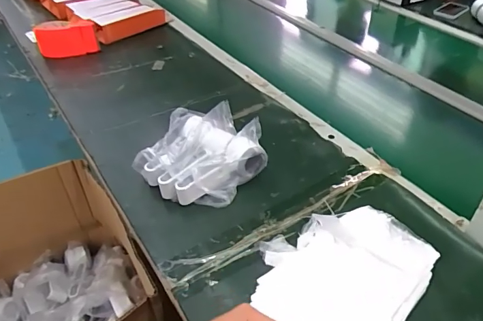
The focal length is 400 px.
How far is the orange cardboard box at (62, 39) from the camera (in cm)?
102.2
